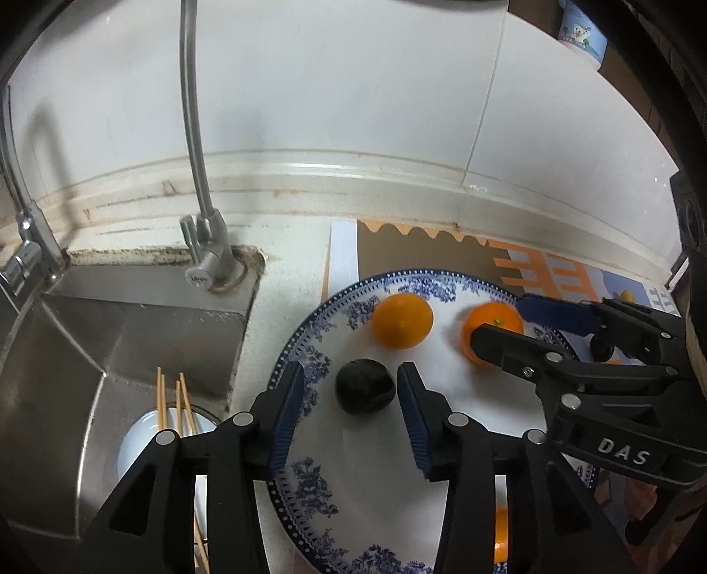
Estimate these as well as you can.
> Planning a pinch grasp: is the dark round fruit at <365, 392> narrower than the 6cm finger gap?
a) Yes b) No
a
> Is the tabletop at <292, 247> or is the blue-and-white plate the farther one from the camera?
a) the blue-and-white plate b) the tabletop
b
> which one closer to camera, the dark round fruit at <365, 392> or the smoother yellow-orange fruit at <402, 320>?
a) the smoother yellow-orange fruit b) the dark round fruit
b
